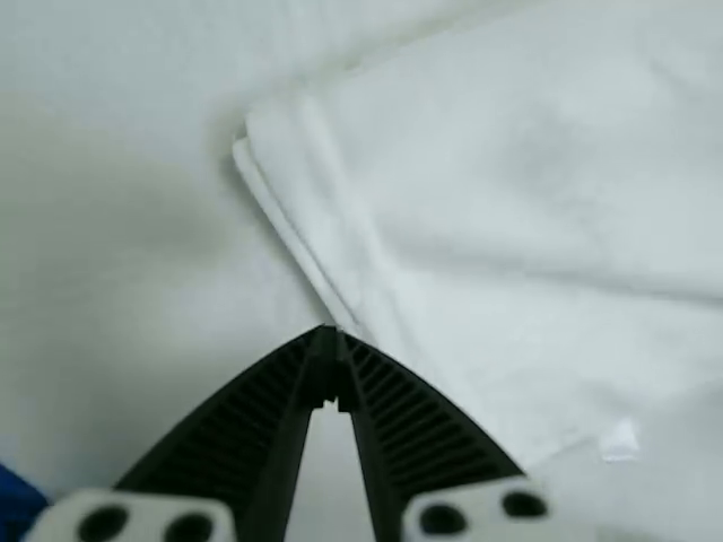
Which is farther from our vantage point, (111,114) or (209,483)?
(111,114)

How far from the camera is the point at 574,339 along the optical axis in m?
0.183

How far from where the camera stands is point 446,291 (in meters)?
0.177

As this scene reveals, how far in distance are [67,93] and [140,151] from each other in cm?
2.4

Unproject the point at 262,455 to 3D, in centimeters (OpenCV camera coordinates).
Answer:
(-1.7, 3.2, 8.8)

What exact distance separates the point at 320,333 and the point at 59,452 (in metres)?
0.135

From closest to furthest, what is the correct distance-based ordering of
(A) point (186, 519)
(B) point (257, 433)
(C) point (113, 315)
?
1. (A) point (186, 519)
2. (B) point (257, 433)
3. (C) point (113, 315)

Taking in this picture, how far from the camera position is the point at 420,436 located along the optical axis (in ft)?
0.308

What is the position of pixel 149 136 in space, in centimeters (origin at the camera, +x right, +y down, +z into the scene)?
(-6.3, -4.0, 15.2)

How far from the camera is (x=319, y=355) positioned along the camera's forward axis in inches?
4.71

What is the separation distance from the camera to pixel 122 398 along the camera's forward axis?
18.6 cm

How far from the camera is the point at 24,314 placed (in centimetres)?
17.0

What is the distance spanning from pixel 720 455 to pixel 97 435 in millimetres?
245

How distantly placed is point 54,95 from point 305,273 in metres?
0.089

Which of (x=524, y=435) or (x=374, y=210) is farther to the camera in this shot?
(x=524, y=435)

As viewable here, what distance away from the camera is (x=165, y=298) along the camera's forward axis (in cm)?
17.0

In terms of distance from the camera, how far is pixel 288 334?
7.01 inches
